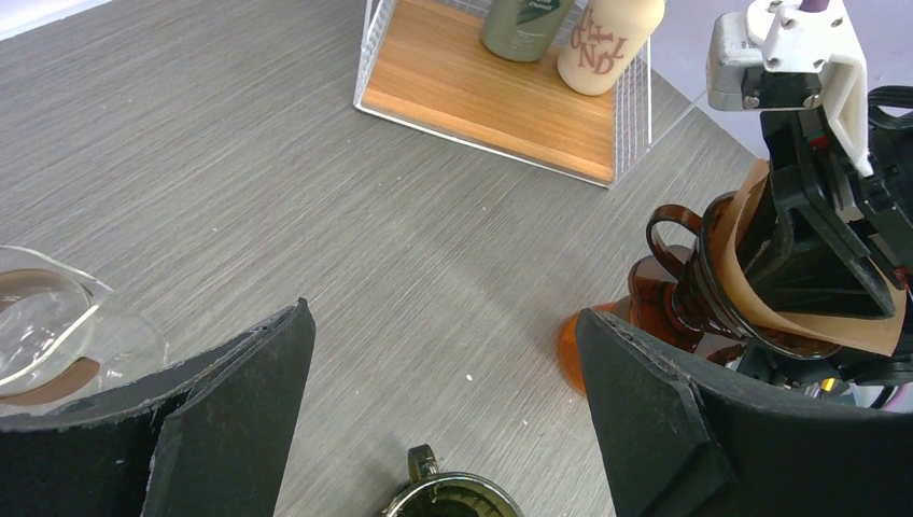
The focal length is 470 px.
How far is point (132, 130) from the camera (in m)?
0.42
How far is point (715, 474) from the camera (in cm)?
7.3
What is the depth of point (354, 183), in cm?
45.4
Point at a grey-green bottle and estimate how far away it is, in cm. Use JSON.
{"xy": [521, 26], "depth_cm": 51.5}
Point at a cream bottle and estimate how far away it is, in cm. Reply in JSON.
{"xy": [619, 22], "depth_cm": 48.6}
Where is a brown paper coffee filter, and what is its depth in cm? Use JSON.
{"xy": [864, 334], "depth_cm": 23.4}
